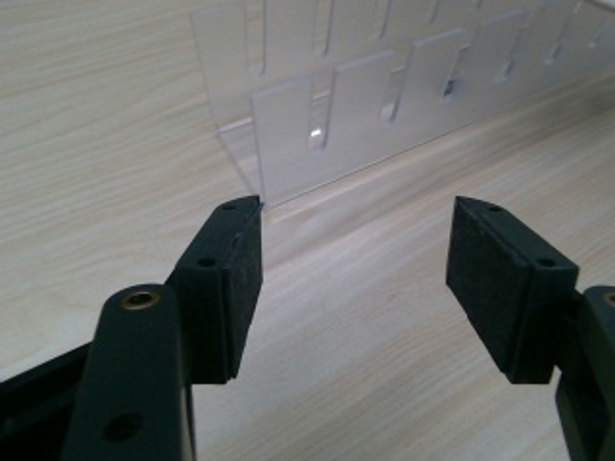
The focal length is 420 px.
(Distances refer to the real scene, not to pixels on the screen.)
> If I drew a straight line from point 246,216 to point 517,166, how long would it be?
About 7.2 in.
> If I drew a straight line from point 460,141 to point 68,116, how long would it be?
About 8.9 in.
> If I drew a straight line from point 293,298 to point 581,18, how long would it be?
About 8.4 in.
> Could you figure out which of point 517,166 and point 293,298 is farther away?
Point 517,166.
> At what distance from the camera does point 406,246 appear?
About 7.7 in.
